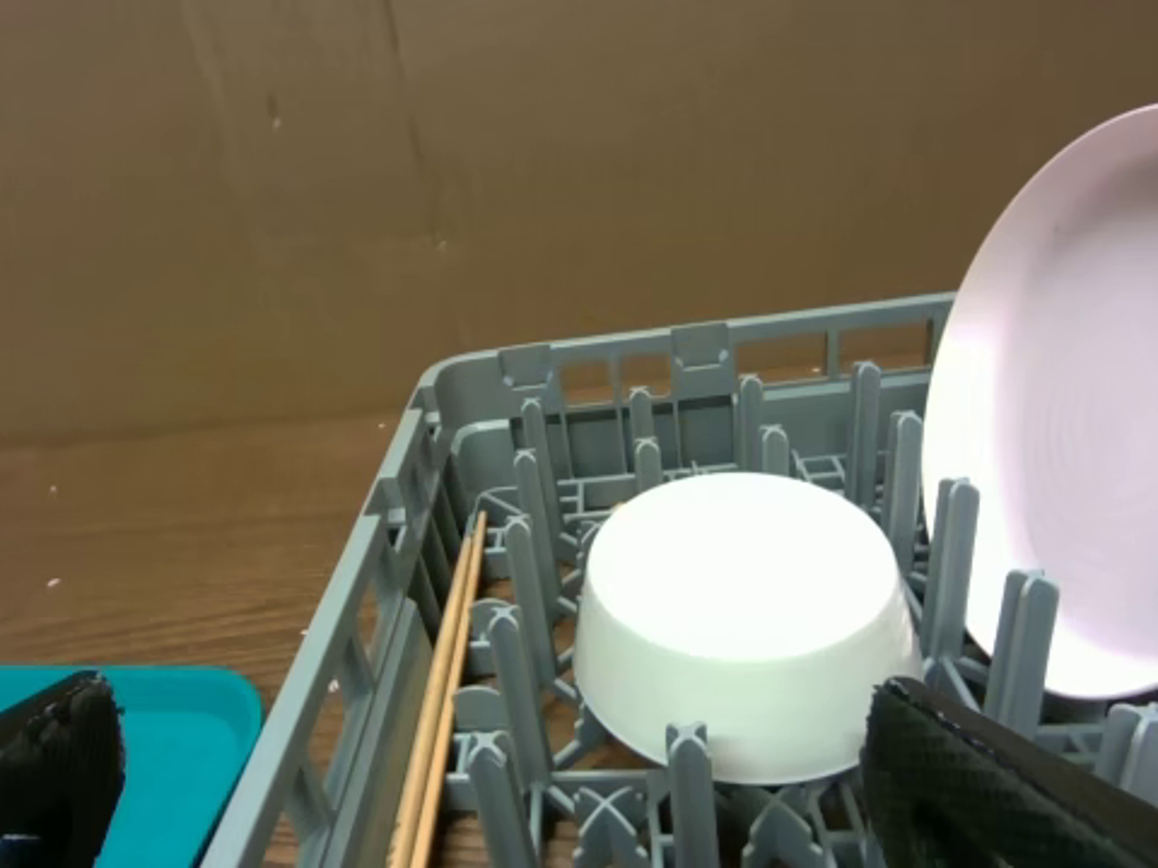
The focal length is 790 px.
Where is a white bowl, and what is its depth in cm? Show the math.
Position in the image: (746, 630)
Edges: (577, 628), (910, 628)
Span in pixels = 910 - 577 = 333 px
Real span: about 10.2 cm
Distance from the camera = focal length * real span / span in pixels = 790 * 10.2 / 333 = 24.2 cm
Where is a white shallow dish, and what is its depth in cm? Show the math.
Position in the image: (1101, 374)
Edges: (1096, 128), (1096, 698)
Span in pixels = 698 - 128 = 570 px
Real span: about 17.9 cm
Distance from the camera = focal length * real span / span in pixels = 790 * 17.9 / 570 = 24.8 cm
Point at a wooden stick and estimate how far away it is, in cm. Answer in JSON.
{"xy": [461, 642], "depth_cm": 35.1}
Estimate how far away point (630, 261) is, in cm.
58.0
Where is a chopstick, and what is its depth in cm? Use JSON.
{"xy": [461, 587], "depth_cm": 38.3}
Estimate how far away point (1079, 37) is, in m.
0.49
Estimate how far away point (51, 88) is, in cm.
58.0
